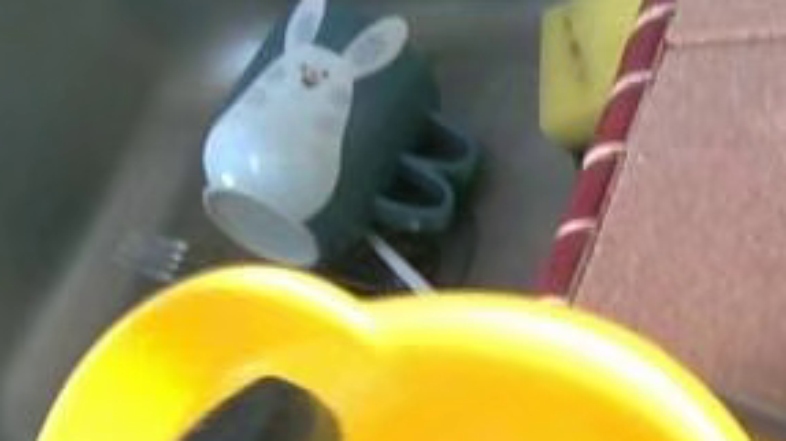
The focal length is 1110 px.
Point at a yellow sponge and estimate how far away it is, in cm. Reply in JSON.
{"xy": [584, 34], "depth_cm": 46.0}
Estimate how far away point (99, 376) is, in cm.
15.4
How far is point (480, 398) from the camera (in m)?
0.146
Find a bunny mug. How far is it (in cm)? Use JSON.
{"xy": [335, 143], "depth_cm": 45.4}
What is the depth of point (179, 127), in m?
0.586
